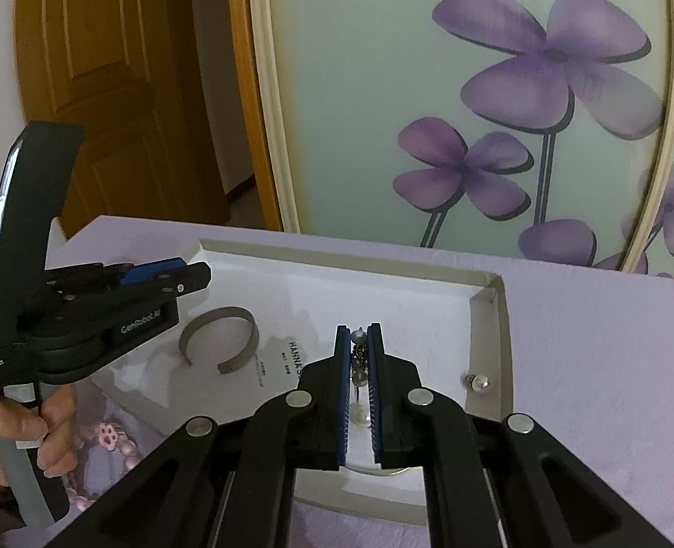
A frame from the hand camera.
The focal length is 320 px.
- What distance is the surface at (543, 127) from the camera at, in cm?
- I'd estimate 45 centimetres.
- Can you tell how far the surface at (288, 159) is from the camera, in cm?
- I'd say 66 centimetres.
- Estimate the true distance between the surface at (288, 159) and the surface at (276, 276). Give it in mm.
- ~447 millimetres
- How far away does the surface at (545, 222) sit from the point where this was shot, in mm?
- 555 millimetres from the camera.
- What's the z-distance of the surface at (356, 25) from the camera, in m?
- Close to 0.44 metres.
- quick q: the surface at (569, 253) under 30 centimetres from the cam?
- no
